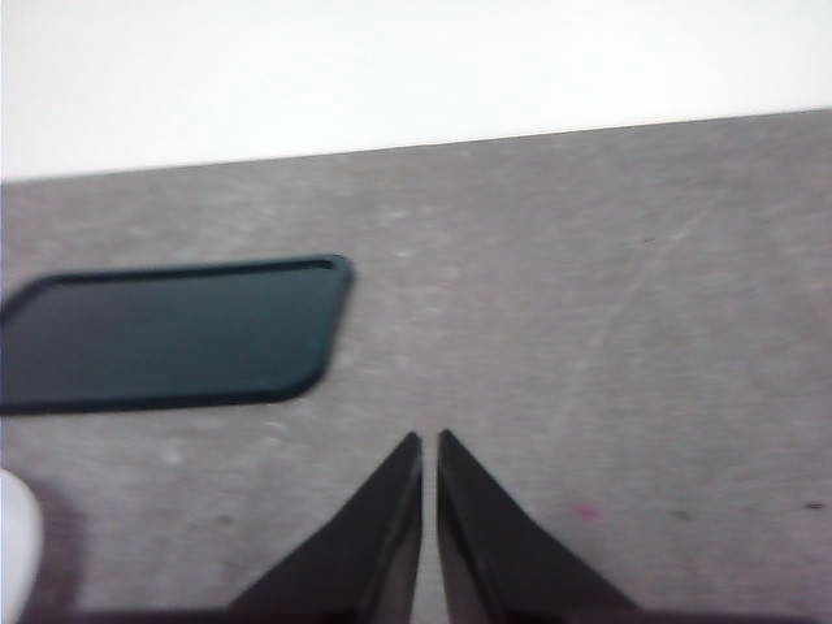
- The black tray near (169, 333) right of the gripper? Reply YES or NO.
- NO
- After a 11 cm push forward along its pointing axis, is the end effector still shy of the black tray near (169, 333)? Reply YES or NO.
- YES
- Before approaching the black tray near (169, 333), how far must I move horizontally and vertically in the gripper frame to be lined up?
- left by 17.4 cm and down by 8.7 cm
